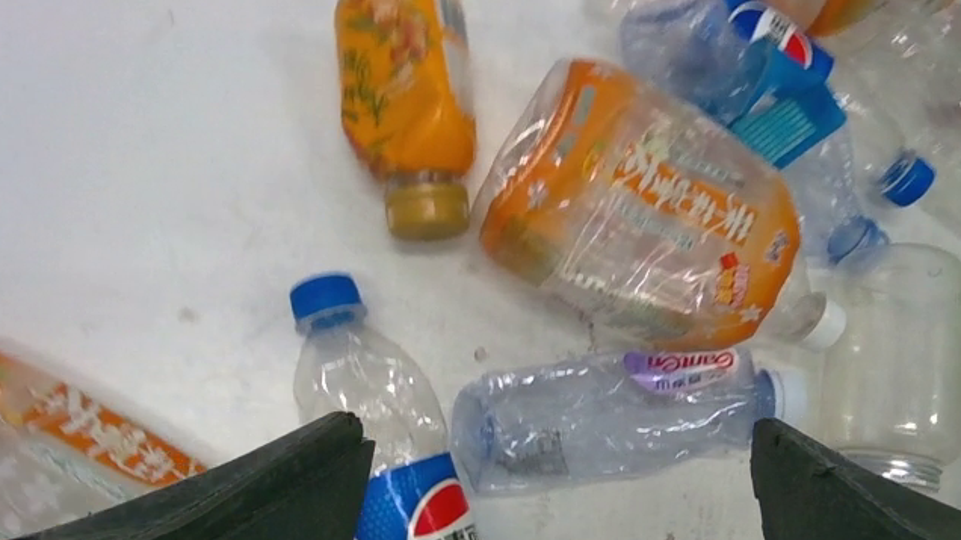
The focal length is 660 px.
> Suppose the right side of the image were blacked out. Would the purple label at <682, 371> be hidden?
[A] no
[B] yes
[B] yes
> To slide the glossy orange label at <636, 209> toward the centre of the photo, which side of it should you push on, left or right?
[A] right
[B] left
[A] right
> Moving the glossy orange label at <636, 209> the greatest distance sideways to touch a side border, which border, left or right, would it touch?
[A] left
[B] right
[A] left
